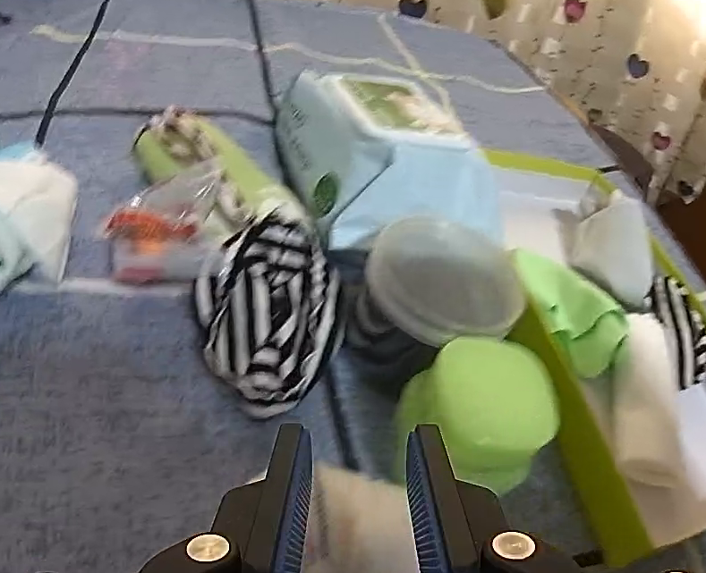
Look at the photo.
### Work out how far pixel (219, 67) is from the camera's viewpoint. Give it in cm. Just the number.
43.3

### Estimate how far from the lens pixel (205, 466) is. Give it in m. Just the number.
0.202

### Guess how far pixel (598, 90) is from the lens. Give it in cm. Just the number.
92.8

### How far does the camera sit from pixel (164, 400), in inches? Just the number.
8.5

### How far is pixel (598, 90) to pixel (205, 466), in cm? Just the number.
99.9

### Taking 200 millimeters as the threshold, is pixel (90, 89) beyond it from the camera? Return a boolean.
True

